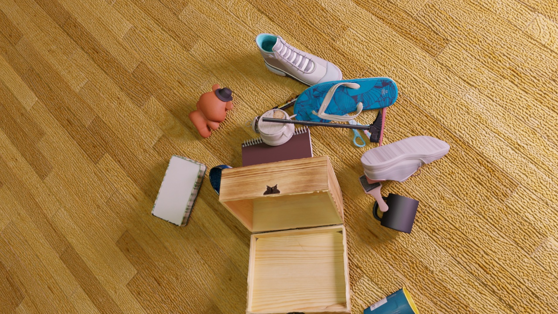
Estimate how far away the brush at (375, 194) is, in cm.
105.9
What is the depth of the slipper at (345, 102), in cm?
110.3
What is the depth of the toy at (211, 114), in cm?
122.2
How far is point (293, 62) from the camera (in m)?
1.083
